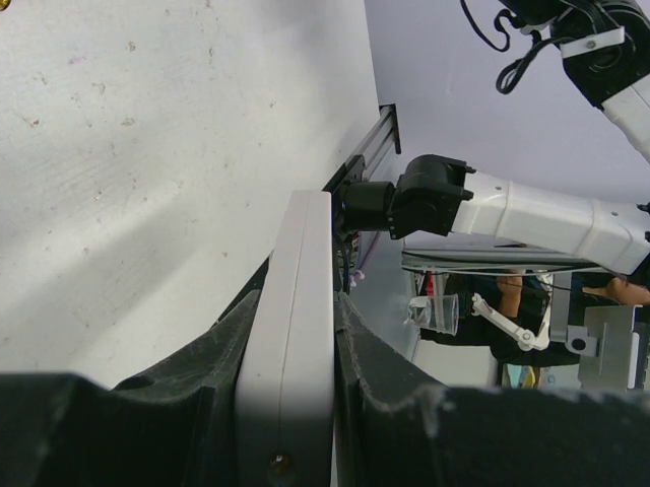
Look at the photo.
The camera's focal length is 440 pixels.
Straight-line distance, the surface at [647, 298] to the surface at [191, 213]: 676 mm.
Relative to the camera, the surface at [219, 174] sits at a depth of 334 mm.
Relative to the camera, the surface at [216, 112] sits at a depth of 329 mm.
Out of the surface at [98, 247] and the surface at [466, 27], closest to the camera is the surface at [98, 247].
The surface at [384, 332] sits 788 mm from the camera.
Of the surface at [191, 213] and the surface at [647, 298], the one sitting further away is the surface at [647, 298].
